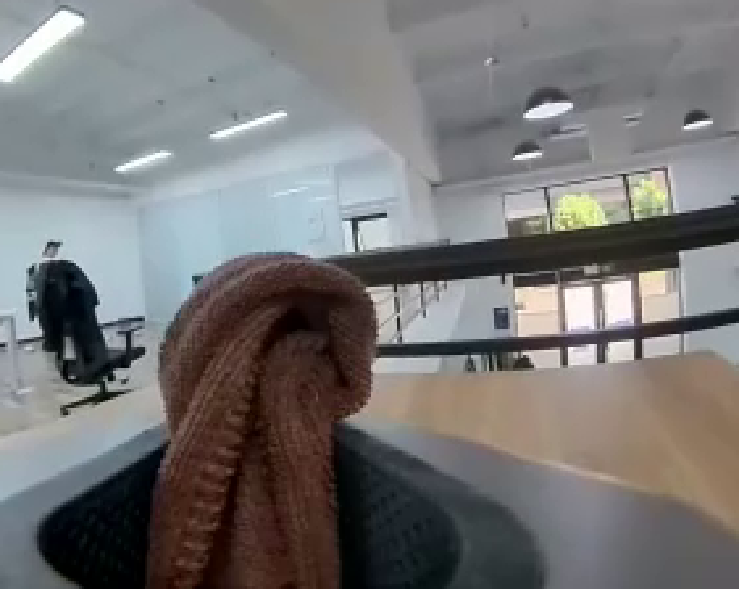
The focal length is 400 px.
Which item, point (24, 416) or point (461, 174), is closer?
point (24, 416)

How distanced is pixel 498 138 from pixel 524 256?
6.897 metres

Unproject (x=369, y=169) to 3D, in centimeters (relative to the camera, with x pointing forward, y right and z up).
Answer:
(637.1, 5.2, 201.7)

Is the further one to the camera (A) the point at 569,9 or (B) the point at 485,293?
(B) the point at 485,293

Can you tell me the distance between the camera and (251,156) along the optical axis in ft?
20.462

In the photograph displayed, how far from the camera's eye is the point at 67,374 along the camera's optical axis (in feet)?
7.430

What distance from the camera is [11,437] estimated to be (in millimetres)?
531

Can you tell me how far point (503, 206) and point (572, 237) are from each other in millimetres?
6873

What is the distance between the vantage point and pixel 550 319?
8217 millimetres

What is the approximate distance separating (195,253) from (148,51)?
340.4 cm

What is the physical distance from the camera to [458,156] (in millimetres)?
7082

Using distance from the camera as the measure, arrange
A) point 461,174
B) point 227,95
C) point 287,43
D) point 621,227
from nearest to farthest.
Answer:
1. point 621,227
2. point 287,43
3. point 227,95
4. point 461,174

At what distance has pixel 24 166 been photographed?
4.651 meters

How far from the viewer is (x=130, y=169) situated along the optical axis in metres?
5.886

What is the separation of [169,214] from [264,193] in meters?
1.779

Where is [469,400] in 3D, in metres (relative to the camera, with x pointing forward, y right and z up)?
(0.765, 0.187, -0.197)

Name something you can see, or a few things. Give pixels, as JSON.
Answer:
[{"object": "brown knitted cloth", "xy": [248, 406]}]

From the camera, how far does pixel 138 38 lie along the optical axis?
11.110 feet
